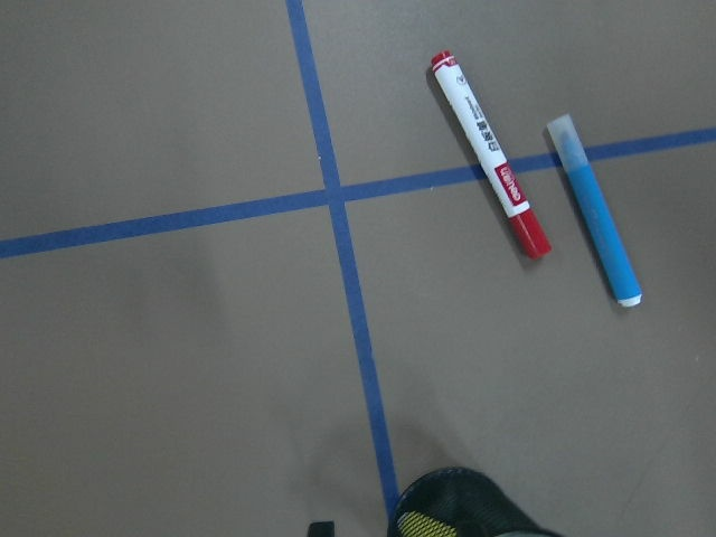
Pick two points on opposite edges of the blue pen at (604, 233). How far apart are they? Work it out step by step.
Physical size ≈ 13.1 cm
Opposite edges: (558, 118), (633, 305)
Apparent size = √((633 − 558)² + (305 − 118)²) = 201 px
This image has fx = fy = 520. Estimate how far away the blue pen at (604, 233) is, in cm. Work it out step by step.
Distance from the camera = focal length × physical size / apparent size = 520 × 13.1 / 201 = 33.9 cm
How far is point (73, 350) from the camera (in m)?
0.300
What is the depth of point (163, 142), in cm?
31.2
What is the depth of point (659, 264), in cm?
35.6
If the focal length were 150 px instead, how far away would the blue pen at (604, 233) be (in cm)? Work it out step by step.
Distance from the camera = focal length × physical size / apparent size = 150 × 13.1 / 201 = 9.8 cm
